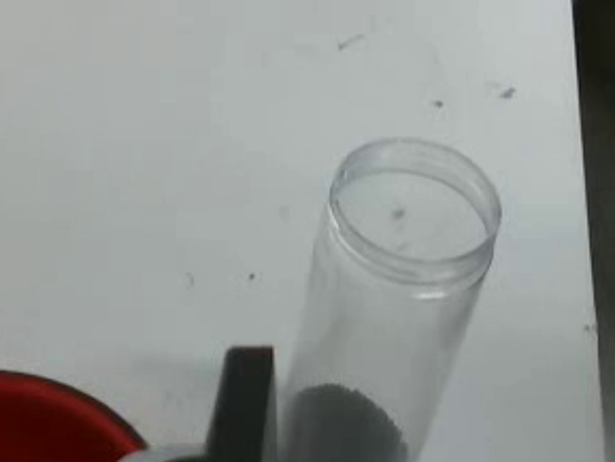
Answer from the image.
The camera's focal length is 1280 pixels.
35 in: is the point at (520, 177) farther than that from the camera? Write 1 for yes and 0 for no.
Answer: 0
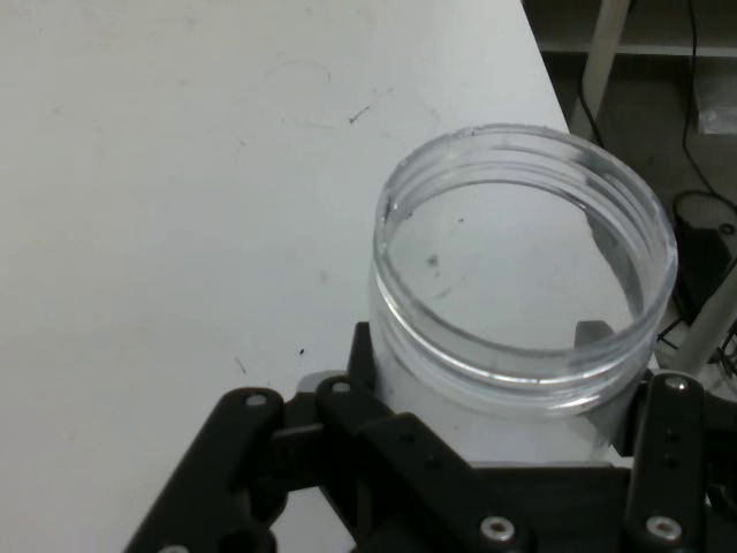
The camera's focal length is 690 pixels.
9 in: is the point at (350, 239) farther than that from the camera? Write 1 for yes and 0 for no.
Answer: 1
